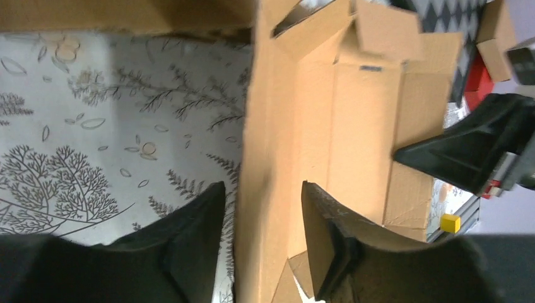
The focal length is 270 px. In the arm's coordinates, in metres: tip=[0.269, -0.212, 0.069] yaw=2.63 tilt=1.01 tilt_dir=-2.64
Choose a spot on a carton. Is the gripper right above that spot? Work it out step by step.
Carton: at (348, 95)
Where the gripper would land: (213, 175)
Error right in the picture ≈ 0.116 m
Error up in the picture ≈ 0.064 m
Picture right, in the arm's axes = (cos(yaw), sin(yaw)) = (cos(2.63), sin(2.63)) = (-0.872, 0.490)
Picture up, in the arm's axes = (-sin(yaw), cos(yaw)) = (-0.490, -0.872)
Move = error right × picture right + error up × picture up = 0.116 × (-0.872, 0.490) + 0.064 × (-0.490, -0.872) = (-0.133, 0.001) m
New position = tip + move = (0.269, -0.212) + (-0.133, 0.001) = (0.136, -0.211) m
Length of the move = √((-0.133)² + 0.001²) = 0.133 m
Lined up (within 0.02 m)? 0.133 ≥ 0.02, so no
